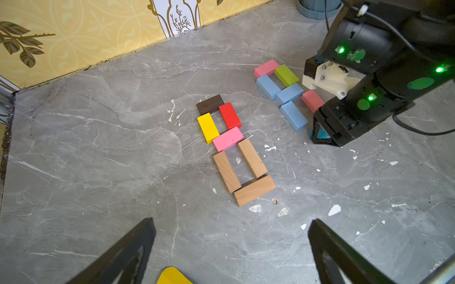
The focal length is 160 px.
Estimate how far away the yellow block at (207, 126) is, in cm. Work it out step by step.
Real size ≈ 5.8 cm
Edges: (202, 115), (213, 139)
Size in pixels = √((213 - 202)² + (139 - 115)²) = 26 px
Depth = focal length · real size / size in pixels = 160 · 5.8 / 26 = 35.7 cm
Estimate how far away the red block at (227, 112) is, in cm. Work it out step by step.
Real size ≈ 5.7 cm
Edges: (224, 104), (235, 127)
Size in pixels = √((235 - 224)² + (127 - 104)²) = 25 px
Depth = focal length · real size / size in pixels = 160 · 5.7 / 25 = 36.5 cm
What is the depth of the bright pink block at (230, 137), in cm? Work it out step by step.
Real size ≈ 5.9 cm
Edges: (215, 146), (240, 132)
Size in pixels = √((240 - 215)² + (146 - 132)²) = 29 px
Depth = focal length · real size / size in pixels = 160 · 5.9 / 29 = 32.6 cm
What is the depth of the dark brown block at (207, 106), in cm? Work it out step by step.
Real size ≈ 6.1 cm
Edges: (198, 110), (223, 100)
Size in pixels = √((223 - 198)² + (110 - 100)²) = 27 px
Depth = focal length · real size / size in pixels = 160 · 6.1 / 27 = 36.1 cm
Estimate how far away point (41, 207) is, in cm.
30.1
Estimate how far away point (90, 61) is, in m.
0.472
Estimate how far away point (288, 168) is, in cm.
31.1
